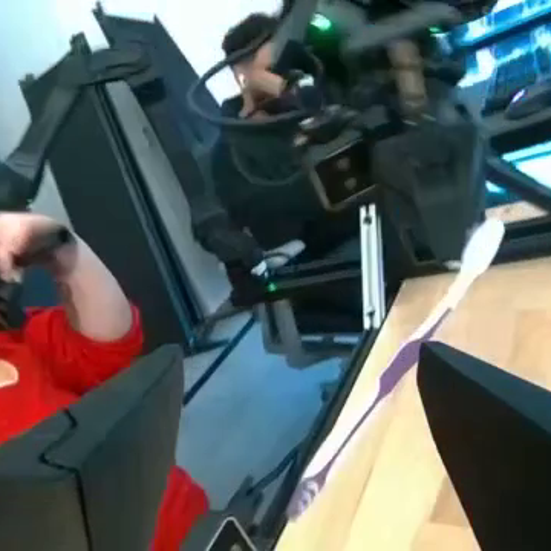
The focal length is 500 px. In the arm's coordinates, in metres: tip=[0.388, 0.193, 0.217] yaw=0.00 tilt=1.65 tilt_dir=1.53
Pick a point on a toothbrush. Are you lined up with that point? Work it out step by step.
Toothbrush: at (335, 443)
Going straight down, the gripper lands: below the image
Gap right in the image ≈ -0.033 m
Gap up in the image ≈ 0.261 m
Image right, in the arm's axes = (cos(yaw), sin(yaw)) = (cos(0.00), sin(0.00)) = (1.000, 0.000)
Image up, in the arm's axes = (-sin(yaw), cos(yaw)) = (0.000, 1.000)
Move = gap right × image right + gap up × image up = -0.033 × (1.000, 0.000) + 0.261 × (0.000, 1.000) = (-0.033, 0.261) m
Target = tip + move = (0.388, 0.193) + (-0.033, 0.261) = (0.355, 0.454) m
Length of the move = √((-0.033)² + 0.261²) = 0.263 m
Lined up (within 0.02 m)? 0.263 ≥ 0.02, so no
